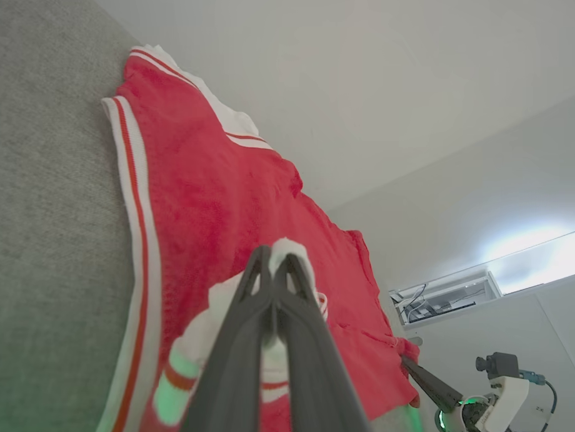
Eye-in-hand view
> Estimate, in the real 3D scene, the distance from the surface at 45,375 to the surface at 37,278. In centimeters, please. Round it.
3cm
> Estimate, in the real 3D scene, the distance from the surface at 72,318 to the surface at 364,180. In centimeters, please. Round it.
69cm
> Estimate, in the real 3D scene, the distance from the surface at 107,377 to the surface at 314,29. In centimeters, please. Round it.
46cm
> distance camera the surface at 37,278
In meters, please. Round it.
0.10m
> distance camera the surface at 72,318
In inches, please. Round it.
4in
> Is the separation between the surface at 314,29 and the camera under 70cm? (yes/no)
Yes
